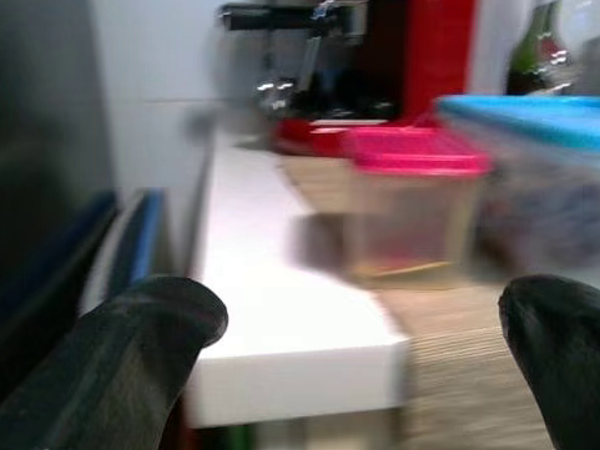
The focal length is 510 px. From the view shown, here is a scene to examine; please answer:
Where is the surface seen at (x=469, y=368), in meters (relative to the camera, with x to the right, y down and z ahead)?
(0.074, 0.063, 0.220)

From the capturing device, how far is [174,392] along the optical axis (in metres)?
0.09

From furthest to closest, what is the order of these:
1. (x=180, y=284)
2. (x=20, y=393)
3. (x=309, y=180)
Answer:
1. (x=309, y=180)
2. (x=180, y=284)
3. (x=20, y=393)

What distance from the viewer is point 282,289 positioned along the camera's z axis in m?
0.26

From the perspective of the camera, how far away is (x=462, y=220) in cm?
24.6

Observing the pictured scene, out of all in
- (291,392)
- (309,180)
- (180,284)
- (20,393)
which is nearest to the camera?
(20,393)

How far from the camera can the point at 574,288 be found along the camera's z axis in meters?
0.09

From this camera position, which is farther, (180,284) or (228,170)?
(228,170)

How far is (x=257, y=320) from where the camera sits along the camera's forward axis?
233mm

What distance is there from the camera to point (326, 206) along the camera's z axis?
388 mm

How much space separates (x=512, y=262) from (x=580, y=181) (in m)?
0.06

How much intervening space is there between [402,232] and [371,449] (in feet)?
0.36

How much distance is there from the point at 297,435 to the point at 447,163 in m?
0.14

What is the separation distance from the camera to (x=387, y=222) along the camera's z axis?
242 mm

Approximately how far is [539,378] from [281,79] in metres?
0.51

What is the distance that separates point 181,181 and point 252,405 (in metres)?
0.57

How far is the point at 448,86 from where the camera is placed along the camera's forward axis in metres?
0.53

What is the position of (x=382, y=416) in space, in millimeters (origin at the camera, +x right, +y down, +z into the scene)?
(39, 92, 241)

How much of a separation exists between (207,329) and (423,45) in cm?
48.2

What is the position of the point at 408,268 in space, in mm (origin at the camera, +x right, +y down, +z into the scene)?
(53, 22, 252)

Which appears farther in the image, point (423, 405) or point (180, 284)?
point (423, 405)

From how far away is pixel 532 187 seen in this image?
0.754 ft

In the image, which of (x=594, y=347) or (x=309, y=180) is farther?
(x=309, y=180)
